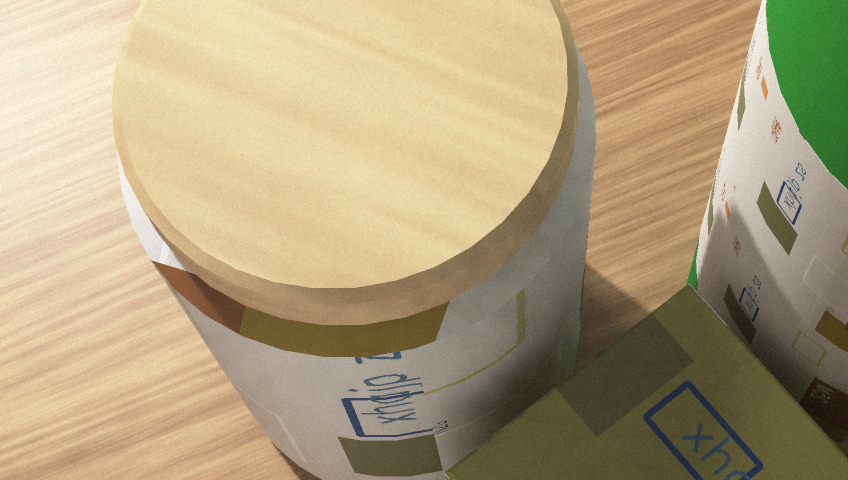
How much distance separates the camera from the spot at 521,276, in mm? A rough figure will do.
267 mm

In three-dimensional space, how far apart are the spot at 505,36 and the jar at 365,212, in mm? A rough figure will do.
40 mm

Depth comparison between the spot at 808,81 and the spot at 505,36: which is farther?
the spot at 505,36

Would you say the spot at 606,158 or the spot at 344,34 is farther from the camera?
the spot at 606,158

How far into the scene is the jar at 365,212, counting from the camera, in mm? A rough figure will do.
254 mm

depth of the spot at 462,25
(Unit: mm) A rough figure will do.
266 mm

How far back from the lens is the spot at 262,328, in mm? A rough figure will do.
267 mm

